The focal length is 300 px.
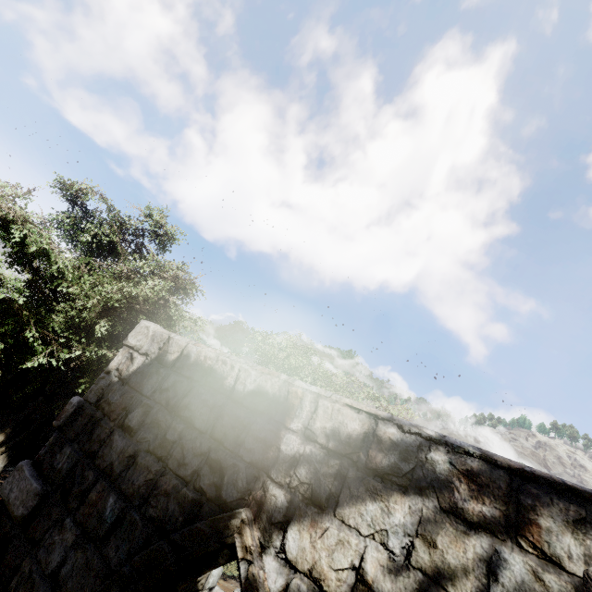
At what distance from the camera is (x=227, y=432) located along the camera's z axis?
2.99 meters

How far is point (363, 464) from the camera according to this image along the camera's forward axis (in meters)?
2.41

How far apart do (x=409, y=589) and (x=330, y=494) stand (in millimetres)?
714

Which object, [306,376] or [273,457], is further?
[306,376]

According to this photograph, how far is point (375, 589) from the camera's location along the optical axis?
196 centimetres

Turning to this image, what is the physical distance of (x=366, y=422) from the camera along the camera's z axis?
2594mm

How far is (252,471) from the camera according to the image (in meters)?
2.68

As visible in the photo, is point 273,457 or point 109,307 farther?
point 109,307

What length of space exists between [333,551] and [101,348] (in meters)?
6.96

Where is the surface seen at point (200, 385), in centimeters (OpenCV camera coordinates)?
(-112, 104, 346)

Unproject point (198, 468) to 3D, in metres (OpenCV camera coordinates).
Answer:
(-0.95, 1.67, 2.87)

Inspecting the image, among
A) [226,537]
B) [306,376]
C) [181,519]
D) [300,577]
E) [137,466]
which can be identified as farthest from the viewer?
[306,376]

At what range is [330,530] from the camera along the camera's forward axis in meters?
2.23

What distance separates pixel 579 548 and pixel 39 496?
482 centimetres

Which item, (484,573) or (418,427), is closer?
(484,573)

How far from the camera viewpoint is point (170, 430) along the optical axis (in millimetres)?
3229

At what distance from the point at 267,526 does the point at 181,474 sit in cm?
103

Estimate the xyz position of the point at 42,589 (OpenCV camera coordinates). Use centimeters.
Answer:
(-231, 268, 270)

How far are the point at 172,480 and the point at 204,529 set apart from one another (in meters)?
0.63

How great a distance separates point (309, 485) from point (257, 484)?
48 centimetres

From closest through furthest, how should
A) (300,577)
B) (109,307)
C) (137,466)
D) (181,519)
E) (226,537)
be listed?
(300,577)
(226,537)
(181,519)
(137,466)
(109,307)

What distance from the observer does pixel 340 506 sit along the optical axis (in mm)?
2297

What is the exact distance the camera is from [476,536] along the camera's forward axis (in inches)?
76.7
